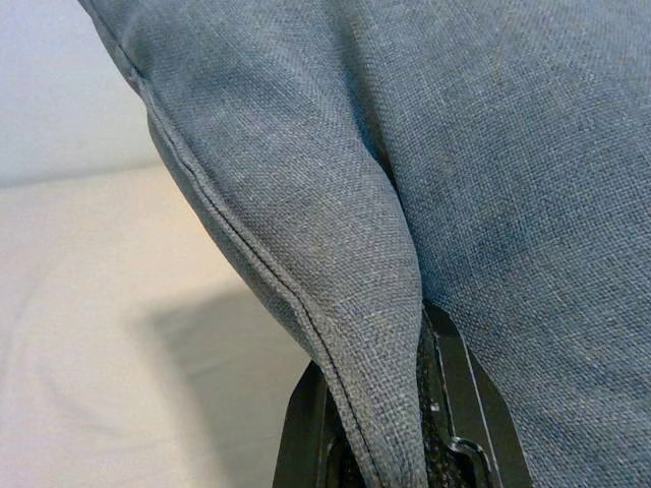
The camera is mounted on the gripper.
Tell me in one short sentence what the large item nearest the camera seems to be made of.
It seems to be made of woven fabric.
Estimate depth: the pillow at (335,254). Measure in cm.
8.2
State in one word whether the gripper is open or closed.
Closed
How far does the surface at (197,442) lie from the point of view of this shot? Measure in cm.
37.2
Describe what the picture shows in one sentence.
A black gripper pinches the seamed edge of a blue-grey cloth item that looks like a cushion, above a pale surface with a soft shadow on it.
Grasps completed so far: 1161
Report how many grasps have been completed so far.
1161 grasps
